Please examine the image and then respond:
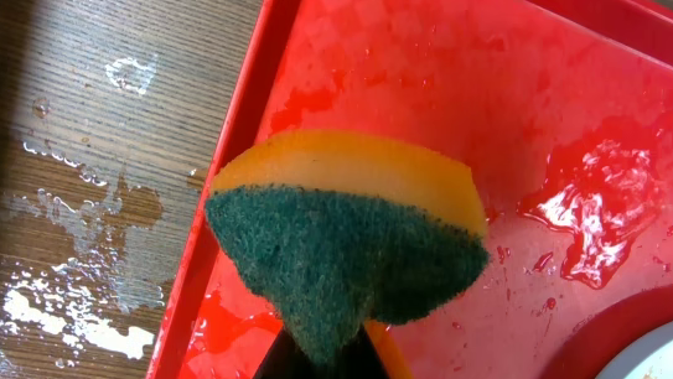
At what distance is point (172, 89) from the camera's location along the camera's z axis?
17.9 cm

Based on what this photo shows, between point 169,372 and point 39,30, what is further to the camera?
point 169,372

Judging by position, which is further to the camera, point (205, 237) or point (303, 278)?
point (205, 237)

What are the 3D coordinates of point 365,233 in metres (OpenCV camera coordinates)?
(0.005, 0.009, 0.079)

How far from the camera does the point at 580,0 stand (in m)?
0.186

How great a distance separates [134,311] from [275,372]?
15.6cm

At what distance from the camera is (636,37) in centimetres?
19.6

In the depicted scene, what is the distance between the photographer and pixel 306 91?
0.184 meters

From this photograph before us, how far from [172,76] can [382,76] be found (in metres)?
0.095

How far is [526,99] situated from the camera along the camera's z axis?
7.78 inches

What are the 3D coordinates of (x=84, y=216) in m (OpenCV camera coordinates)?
(-0.116, 0.012, 0.182)

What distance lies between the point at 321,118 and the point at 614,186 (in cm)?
15.6

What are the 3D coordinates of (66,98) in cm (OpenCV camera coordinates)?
(-11.9, -4.0, 17.3)

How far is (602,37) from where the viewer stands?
0.647 feet

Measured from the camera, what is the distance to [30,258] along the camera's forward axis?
0.181 metres

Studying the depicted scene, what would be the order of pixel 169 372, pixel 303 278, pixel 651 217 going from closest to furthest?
pixel 303 278
pixel 169 372
pixel 651 217

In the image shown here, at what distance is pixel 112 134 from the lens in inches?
7.01

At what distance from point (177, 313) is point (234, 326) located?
2.9 centimetres

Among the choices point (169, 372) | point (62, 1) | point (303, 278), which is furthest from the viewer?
point (169, 372)

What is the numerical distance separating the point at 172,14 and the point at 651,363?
11.52 inches

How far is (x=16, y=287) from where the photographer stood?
182 mm

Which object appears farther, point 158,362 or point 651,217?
point 651,217

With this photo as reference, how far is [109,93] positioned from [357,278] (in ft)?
0.510
